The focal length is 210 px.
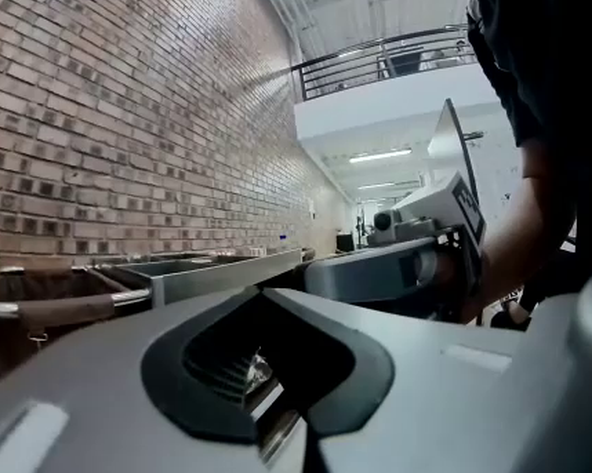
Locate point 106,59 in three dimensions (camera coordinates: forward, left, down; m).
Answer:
(0.438, 0.774, -0.704)

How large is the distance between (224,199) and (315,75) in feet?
10.183

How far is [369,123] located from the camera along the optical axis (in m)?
2.542

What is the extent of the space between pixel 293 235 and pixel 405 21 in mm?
5373

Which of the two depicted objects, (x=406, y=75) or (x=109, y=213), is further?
(x=406, y=75)

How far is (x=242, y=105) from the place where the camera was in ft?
4.814

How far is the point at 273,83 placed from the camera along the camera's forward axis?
2149 mm

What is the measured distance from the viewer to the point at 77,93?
38.1cm

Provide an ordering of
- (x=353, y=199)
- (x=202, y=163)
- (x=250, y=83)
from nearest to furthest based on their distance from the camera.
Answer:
(x=202, y=163), (x=250, y=83), (x=353, y=199)

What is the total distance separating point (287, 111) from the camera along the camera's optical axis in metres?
2.560

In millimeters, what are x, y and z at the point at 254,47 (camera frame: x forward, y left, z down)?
(1691, 392, -2096)

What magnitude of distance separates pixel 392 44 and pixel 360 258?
13.599 ft

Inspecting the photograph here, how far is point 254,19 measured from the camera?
1.722 meters

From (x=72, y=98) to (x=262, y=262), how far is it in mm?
933

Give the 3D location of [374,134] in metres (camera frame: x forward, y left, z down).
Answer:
(2.915, -1.261, -1.508)

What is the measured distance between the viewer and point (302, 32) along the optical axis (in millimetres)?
3297

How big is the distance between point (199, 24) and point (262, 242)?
1831mm

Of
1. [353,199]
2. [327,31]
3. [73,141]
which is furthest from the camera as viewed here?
[353,199]

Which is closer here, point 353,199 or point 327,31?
point 327,31

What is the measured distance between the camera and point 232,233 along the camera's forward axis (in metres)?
1.355

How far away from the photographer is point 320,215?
3941mm

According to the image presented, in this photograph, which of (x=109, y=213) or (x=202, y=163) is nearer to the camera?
(x=109, y=213)

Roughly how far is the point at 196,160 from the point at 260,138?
3.005 ft
